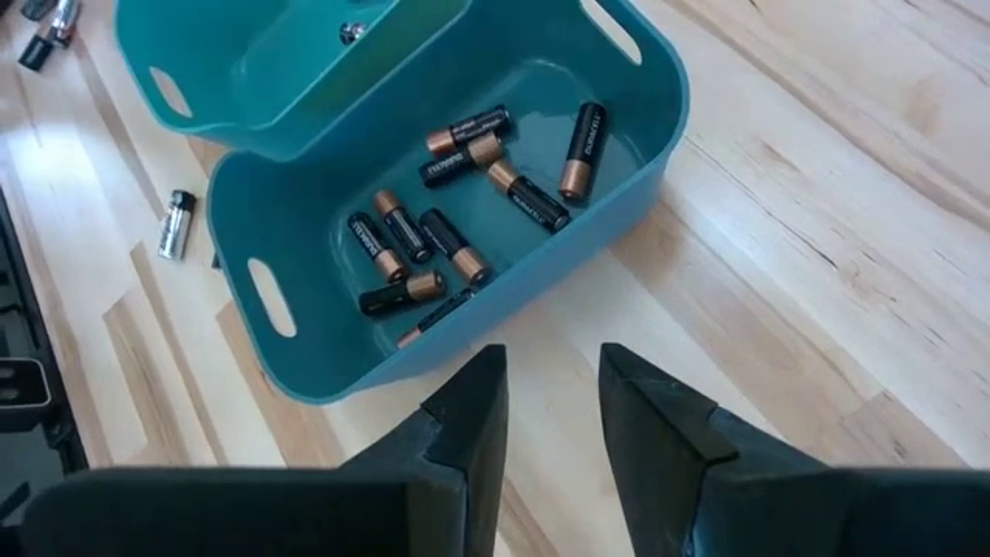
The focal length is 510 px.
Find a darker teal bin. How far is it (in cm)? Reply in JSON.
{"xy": [520, 54], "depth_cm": 27.8}
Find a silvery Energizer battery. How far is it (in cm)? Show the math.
Pixel: (183, 200)
Opposite edges: (169, 259), (184, 192)
Size in the image = √((184 − 169)² + (259 − 192)²) = 69 px
True size ≈ 4.8 cm
Depth = focal length × true size ÷ size in the image = 510 × 4.8 ÷ 69 = 35.5 cm
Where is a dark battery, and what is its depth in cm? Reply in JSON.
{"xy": [399, 223], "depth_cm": 28.1}
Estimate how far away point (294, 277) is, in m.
0.265
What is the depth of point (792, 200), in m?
0.228
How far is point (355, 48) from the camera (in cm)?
27.2
